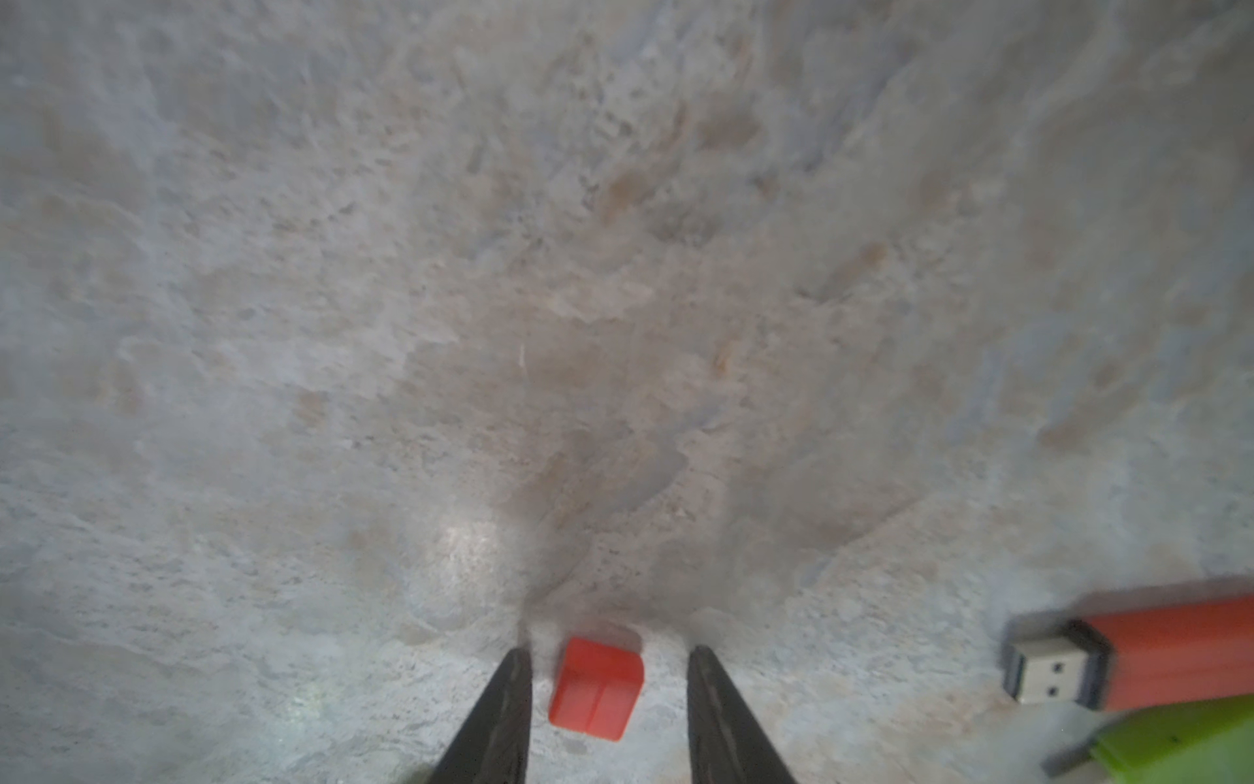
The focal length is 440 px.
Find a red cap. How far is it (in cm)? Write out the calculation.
Location: (596, 686)
Opposite edges: (555, 677), (637, 699)
Size in the image = √((637 - 555)² + (699 - 677)²) = 85 px
Real size ≈ 1.8 cm
Depth = focal length · real size / size in the image = 440 · 1.8 / 85 = 9.3 cm
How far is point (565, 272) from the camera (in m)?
0.073
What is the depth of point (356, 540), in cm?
9.0
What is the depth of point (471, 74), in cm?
6.5
